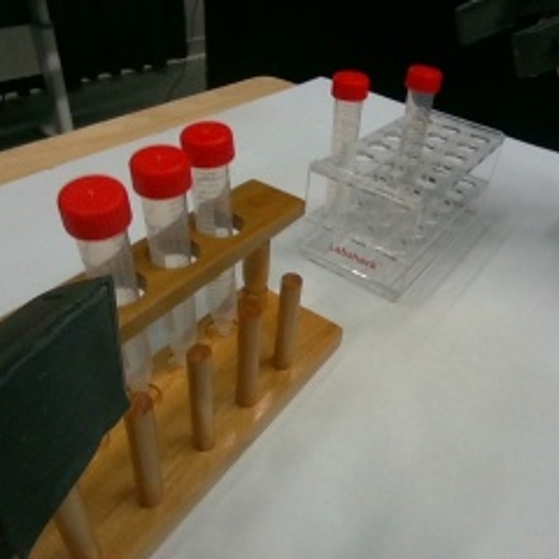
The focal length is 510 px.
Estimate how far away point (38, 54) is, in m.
1.601
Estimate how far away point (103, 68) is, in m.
2.289
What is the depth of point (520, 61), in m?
0.264
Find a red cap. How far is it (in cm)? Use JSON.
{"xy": [94, 201], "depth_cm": 15.3}
